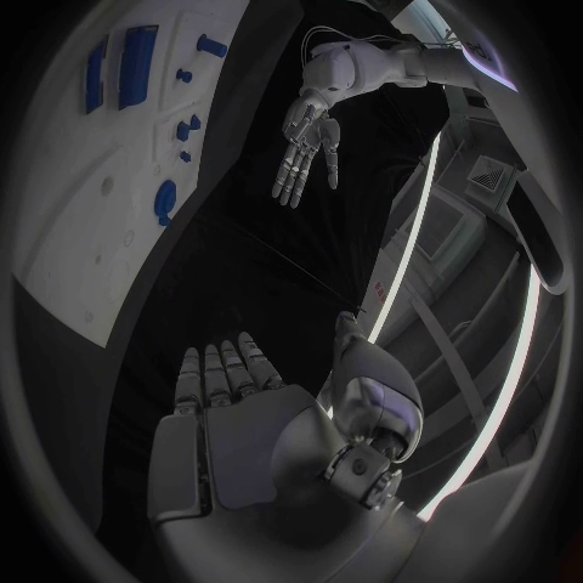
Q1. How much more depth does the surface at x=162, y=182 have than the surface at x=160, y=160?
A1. About 23 mm.

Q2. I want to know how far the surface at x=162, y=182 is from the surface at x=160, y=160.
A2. About 29 mm.

